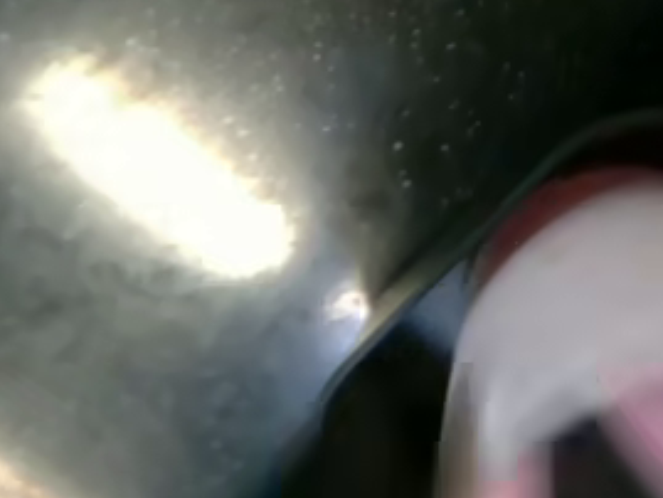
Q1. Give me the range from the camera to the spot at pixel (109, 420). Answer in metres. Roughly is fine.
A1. 0.18

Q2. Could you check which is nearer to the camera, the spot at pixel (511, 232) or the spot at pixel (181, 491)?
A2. spot at pixel (511, 232)

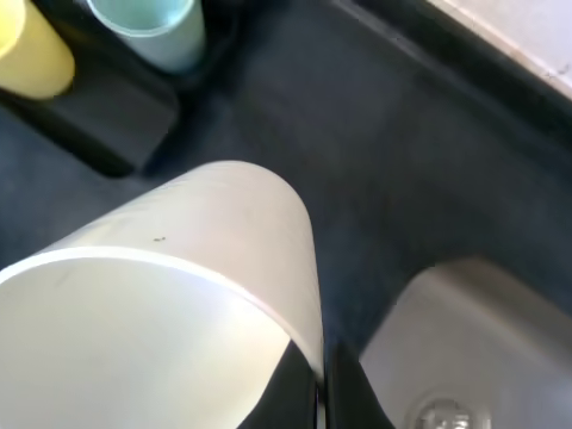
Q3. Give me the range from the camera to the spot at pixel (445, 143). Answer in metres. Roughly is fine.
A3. 0.36

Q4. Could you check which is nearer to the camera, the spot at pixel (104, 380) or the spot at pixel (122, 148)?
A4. spot at pixel (104, 380)

